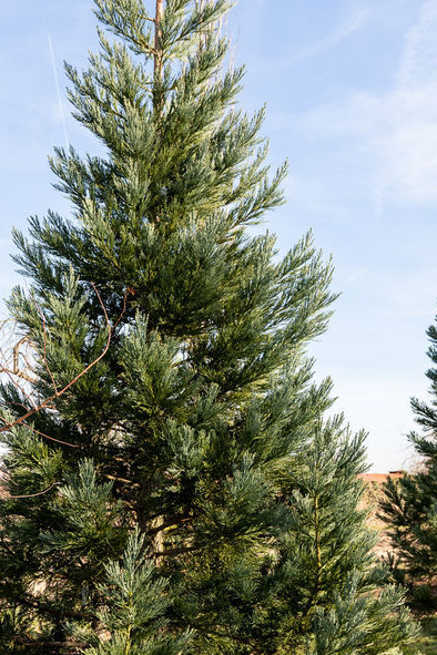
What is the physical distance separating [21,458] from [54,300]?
1.05m

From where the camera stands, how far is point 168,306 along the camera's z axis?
488 centimetres

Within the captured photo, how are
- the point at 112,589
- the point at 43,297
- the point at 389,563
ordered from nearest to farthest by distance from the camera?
the point at 112,589
the point at 43,297
the point at 389,563

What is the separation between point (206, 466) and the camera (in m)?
4.39

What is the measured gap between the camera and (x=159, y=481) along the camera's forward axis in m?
4.78

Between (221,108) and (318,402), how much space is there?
2407mm

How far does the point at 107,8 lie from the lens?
5869mm

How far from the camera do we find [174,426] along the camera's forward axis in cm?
436

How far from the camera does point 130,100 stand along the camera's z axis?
18.2 ft

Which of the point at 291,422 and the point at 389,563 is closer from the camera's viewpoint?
the point at 291,422

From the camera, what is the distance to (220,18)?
623 centimetres

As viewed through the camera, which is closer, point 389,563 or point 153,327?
point 153,327

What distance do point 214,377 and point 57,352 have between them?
1.13 m

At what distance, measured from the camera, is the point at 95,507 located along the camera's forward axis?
13.8 feet

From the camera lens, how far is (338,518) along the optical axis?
458 centimetres

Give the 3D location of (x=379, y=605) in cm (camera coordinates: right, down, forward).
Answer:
(107, 187, 479)

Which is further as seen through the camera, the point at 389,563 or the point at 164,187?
the point at 389,563

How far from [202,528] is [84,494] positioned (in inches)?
32.1

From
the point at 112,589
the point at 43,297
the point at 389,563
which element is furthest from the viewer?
the point at 389,563

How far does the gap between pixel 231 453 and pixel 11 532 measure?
60.8 inches

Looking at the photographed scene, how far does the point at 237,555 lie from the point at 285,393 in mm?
1084

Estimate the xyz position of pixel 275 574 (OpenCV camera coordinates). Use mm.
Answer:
(355, 1563, 4462)

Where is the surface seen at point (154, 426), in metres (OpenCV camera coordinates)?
(-0.42, 0.64, 4.59)
